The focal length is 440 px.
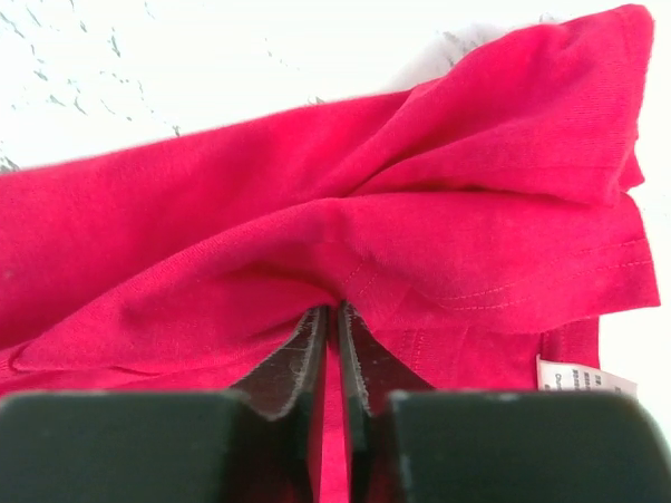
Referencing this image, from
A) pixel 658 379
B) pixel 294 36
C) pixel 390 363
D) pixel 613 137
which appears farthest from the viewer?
pixel 658 379

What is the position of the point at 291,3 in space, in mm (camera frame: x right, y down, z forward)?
(-15, -86, 151)

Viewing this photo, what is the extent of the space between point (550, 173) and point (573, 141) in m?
0.011

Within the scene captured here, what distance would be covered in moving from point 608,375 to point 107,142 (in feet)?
0.643

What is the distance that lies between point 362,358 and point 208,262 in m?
0.064

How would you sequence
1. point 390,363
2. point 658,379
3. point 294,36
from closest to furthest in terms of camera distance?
point 390,363, point 294,36, point 658,379

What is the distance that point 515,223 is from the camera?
0.136 metres

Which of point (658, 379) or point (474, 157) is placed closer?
point (474, 157)

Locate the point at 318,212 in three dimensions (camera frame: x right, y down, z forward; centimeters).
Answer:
(-0.5, -1.2, 13.7)

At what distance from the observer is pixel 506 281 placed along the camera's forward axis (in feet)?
0.451

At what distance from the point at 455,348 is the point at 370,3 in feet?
0.432

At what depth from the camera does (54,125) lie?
141 millimetres

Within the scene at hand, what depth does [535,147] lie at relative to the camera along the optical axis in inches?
5.17

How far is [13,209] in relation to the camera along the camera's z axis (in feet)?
0.454

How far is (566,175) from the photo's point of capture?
13.4 centimetres

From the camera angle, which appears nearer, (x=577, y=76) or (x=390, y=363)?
(x=390, y=363)

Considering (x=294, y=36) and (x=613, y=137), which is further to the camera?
(x=294, y=36)

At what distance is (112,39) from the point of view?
142 mm

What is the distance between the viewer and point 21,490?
3.0 centimetres

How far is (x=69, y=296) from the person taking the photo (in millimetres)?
143

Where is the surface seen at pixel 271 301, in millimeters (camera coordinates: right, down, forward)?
(-21, 17, 146)

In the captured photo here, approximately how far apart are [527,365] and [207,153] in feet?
0.488

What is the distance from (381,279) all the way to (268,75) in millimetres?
81
